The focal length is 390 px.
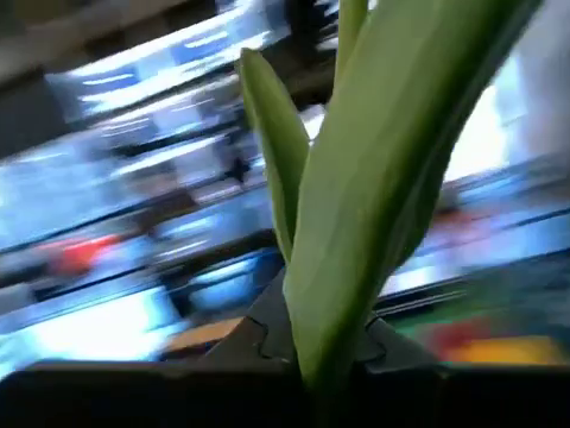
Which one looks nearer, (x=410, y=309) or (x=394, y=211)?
(x=394, y=211)

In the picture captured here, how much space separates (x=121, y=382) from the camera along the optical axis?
34 mm

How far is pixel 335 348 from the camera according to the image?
6.4 centimetres

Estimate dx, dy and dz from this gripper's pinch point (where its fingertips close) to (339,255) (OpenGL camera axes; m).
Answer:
(0.005, 0.013, 0.039)

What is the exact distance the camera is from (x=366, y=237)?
67 millimetres

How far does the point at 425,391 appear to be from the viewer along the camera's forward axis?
40mm

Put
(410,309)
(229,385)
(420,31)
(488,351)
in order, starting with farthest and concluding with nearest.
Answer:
(410,309), (488,351), (420,31), (229,385)

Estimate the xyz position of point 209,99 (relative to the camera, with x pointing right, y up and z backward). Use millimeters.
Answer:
(-632, 957, -3189)

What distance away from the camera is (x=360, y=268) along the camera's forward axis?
0.068 m

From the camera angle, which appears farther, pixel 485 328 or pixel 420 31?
pixel 485 328

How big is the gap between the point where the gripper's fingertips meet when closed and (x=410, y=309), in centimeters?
77.4

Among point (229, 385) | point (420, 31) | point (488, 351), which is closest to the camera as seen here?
point (229, 385)

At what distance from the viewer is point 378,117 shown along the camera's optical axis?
0.206 feet

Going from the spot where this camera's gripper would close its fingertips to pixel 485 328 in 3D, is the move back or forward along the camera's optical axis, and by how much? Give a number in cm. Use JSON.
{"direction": "forward", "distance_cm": 61.1}

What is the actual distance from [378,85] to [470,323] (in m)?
0.790

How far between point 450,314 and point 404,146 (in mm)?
812

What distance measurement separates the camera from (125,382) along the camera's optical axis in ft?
0.111

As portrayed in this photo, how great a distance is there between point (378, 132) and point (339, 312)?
0.107 ft

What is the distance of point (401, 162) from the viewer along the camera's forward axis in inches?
2.44

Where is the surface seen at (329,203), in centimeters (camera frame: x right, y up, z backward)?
(0.8, 0.2, -7.1)

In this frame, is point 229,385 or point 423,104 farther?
point 423,104

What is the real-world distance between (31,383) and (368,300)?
0.172ft

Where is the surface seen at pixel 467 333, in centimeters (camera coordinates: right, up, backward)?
(33.4, -21.9, -71.7)

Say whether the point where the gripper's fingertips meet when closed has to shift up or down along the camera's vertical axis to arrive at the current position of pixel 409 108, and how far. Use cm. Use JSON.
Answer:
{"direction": "up", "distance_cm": 3.6}

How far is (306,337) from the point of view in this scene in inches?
2.72
